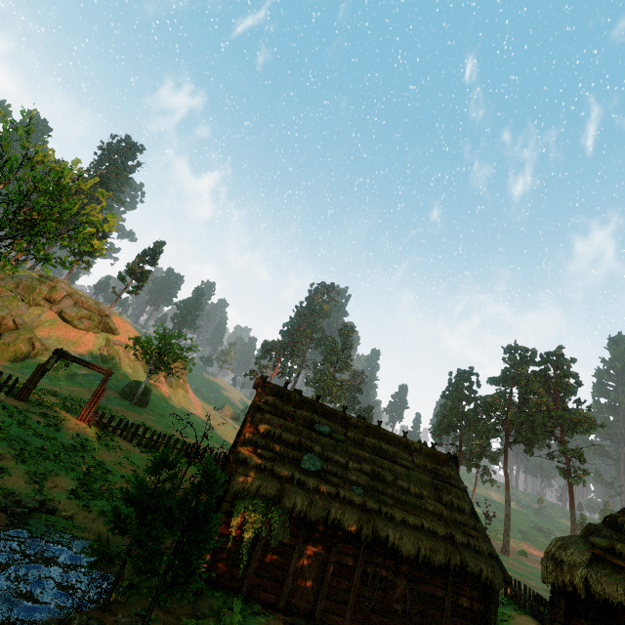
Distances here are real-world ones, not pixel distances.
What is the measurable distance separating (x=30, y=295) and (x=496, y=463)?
76.8m

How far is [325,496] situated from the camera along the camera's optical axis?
12695 millimetres

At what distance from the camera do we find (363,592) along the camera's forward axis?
39.1ft

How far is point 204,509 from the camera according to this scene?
24.7 ft

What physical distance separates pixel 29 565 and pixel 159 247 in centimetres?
6020

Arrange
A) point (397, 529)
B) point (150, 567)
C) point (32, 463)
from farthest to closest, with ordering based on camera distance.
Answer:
1. point (32, 463)
2. point (397, 529)
3. point (150, 567)

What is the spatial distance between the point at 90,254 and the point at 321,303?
48.9m

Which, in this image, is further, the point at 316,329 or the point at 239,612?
the point at 316,329

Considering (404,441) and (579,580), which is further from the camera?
(404,441)

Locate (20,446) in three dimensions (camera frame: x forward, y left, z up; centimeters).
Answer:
(1538, 1439, -661)

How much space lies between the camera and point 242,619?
9047 millimetres

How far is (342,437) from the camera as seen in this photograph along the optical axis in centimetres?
1591

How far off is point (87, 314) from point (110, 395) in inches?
702

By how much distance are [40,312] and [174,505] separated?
171ft

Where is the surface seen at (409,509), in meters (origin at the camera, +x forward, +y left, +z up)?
(14.03, -4.36, -8.84)

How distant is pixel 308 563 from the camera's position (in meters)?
11.9

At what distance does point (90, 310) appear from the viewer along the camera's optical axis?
48562 mm

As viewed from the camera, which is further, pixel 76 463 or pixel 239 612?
pixel 76 463

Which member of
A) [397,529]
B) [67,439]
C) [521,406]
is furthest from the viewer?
[521,406]

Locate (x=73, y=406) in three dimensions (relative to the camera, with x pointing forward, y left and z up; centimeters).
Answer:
(2575, 1967, -777)

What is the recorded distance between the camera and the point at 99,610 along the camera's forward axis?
24.3 feet

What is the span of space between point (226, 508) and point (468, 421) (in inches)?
2308

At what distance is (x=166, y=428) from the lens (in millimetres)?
36375
